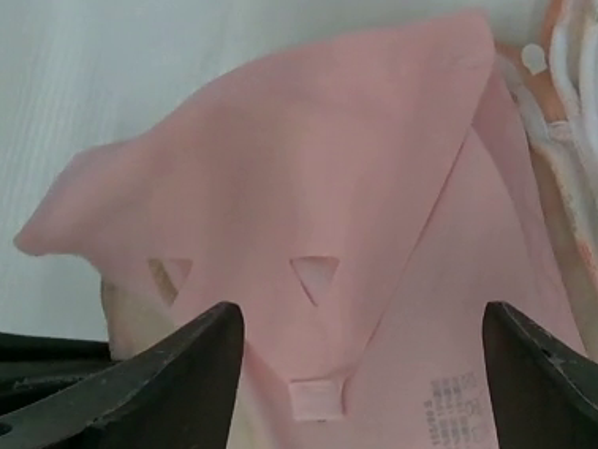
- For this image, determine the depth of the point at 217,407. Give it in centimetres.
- Its depth is about 13 cm.
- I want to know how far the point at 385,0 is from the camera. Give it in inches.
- Depth: 9 in.
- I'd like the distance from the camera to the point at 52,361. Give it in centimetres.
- 22 cm or so.
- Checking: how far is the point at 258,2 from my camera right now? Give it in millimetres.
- Close to 246 mm.
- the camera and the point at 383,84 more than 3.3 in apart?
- Yes.
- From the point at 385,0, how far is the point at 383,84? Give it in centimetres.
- That's roughly 4 cm.
